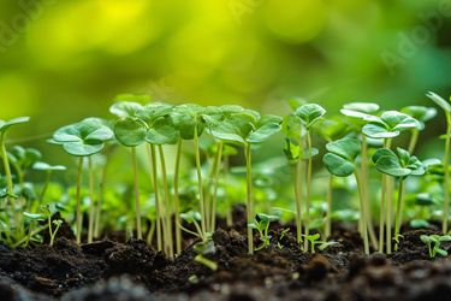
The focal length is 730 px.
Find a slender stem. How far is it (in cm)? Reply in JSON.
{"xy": [308, 190], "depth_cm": 32.7}
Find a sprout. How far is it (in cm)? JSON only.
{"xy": [387, 134], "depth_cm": 28.1}
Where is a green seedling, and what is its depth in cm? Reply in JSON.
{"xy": [308, 123], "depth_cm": 30.1}
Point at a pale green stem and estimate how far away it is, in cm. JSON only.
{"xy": [177, 199], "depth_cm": 32.8}
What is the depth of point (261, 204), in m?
0.41
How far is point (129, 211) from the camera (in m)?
0.40
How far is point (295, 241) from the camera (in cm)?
32.1
